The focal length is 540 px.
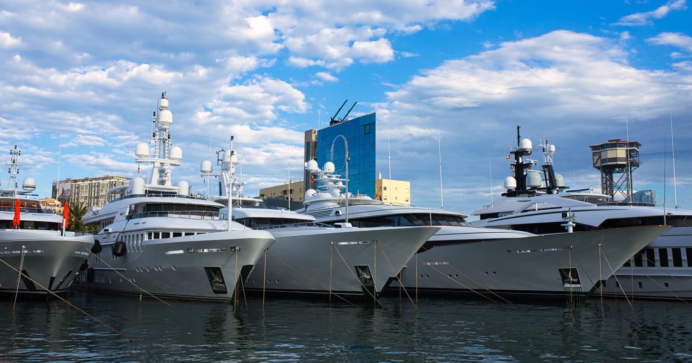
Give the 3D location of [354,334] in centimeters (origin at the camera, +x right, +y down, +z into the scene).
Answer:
(25, 432, 1538)

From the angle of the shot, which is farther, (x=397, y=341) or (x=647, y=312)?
(x=647, y=312)

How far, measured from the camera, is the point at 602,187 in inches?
2625

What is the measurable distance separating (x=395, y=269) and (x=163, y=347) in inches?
447

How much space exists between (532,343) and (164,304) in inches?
562

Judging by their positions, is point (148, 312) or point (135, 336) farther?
point (148, 312)

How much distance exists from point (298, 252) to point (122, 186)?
16338 mm

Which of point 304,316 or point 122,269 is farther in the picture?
point 122,269

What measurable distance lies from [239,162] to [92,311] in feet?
42.5

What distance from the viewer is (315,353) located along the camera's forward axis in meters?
12.8

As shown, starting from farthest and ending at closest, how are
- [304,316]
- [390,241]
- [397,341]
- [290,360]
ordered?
[390,241] → [304,316] → [397,341] → [290,360]

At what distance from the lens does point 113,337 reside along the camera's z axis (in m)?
14.6

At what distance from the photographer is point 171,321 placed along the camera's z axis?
1731cm

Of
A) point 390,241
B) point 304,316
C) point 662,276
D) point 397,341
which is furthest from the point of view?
point 662,276

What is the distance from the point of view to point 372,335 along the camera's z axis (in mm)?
15227

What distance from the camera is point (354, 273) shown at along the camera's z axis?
2286 cm

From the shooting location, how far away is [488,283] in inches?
1019

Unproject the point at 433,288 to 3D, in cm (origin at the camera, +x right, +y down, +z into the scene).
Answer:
(449, 549, 2783)

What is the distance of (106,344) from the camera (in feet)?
45.2

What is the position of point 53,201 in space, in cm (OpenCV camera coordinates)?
(-4036, 279, 7500)

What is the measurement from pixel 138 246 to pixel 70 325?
25.7 feet

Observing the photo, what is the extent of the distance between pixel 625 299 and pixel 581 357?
16.1 m

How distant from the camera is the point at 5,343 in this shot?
13.8 metres
